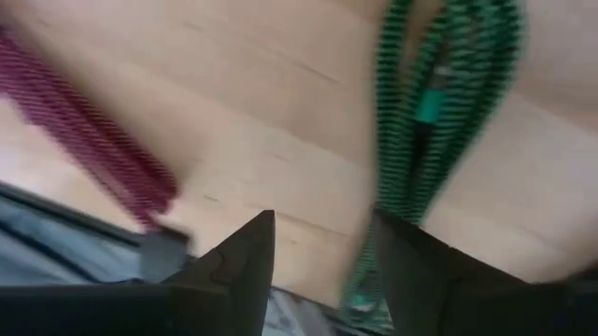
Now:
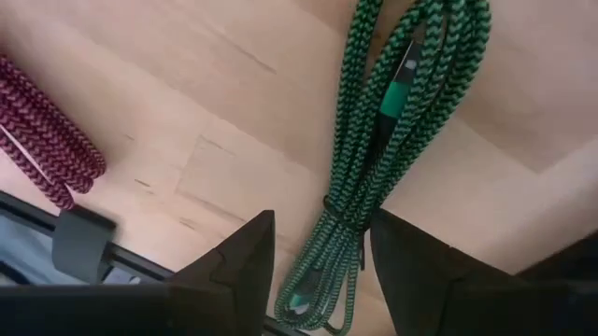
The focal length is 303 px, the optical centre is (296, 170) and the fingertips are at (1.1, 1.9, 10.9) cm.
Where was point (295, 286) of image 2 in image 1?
[358, 286]
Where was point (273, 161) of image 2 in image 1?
[332, 167]
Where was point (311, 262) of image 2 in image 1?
[368, 265]
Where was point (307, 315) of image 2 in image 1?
[370, 313]
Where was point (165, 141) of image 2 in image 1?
[229, 158]
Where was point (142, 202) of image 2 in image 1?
[211, 215]
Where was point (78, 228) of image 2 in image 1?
[159, 243]
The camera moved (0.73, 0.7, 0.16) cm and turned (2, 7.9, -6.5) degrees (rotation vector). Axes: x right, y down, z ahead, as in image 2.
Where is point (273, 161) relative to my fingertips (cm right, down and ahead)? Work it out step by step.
Same point in image 1: (332, 167)
Lens distortion: small
With the camera's turn undone = (332, 167) rotated by (-2, -7.9, 6.5) degrees = (290, 179)
Disparity in y = 179 - 161 = 18 px
Pixels from centre = 179 - 170 = 9 px
Depth = (focal length * move down - pixels from centre * move ahead) / disparity = (303 * 0.7 - 9 * 0.16) / 18 = (212.1 - 1.44) / 18 = 210.66 / 18 = 11.7 cm
Right of the camera = (x - centre x) * depth / focal length = (273 - 296) * 11.7 / 303 = -0.9 cm
Down from the camera = (y - centre y) * depth / focal length = (161 - 170) * 11.7 / 303 = -0.3 cm
From the fingertips = (right, down, depth) - fingertips = (-0.9, -0.3, 11.7) - (1.1, 1.9, 10.9) = (-2.0, -2.2, 0.8) cm
Between the fingers? maybe
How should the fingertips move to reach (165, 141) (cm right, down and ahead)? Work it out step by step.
Same point in image 1: (229, 158)
Lens distortion: small
With the camera's turn undone = (229, 158) rotated by (-2, -7.9, 6.5) degrees = (185, 158)
Disparity in x = 185 - 165 = 20 px
Pixels from centre = 185 - 296 = -111 px
Depth = (focal length * move right - pixels from centre * move ahead) / disparity = (303 * 0.73 - (-111) * 0.16) / 20 = (221.19 - (-17.76)) / 20 = 238.95 / 20 = 11.9 cm
Right of the camera = (x - centre x) * depth / focal length = (165 - 296) * 11.9 / 303 = -5.1 cm
Down from the camera = (y - centre y) * depth / focal length = (141 - 170) * 11.9 / 303 = -1.1 cm
From the fingertips = (right, down, depth) - fingertips = (-5.1, -1.1, 11.9) - (1.1, 1.9, 10.9) = (-6.2, -3.0, 1.0) cm
Between the fingers? no
